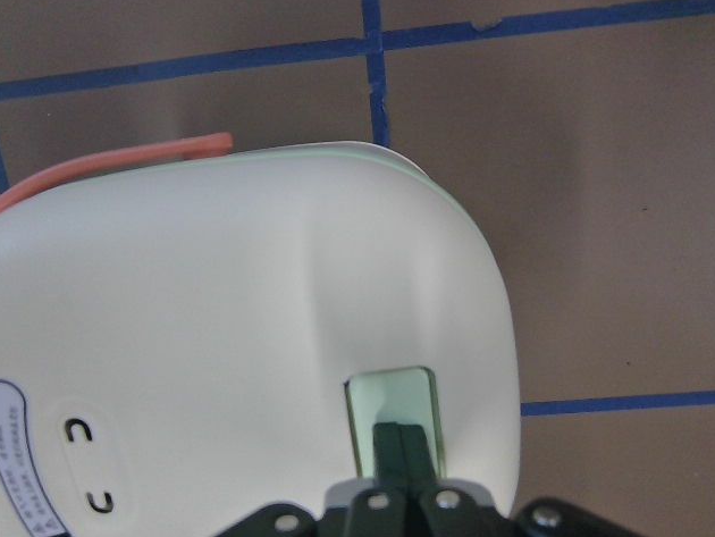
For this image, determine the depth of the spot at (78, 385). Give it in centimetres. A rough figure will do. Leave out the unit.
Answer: 15
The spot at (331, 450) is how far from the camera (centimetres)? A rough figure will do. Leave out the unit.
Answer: 15
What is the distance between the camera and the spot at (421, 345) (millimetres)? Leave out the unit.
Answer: 146
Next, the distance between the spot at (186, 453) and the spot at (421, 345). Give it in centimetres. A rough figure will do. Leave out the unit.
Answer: 8
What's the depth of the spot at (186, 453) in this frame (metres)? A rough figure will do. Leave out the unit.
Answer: 0.16
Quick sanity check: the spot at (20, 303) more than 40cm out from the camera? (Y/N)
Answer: N
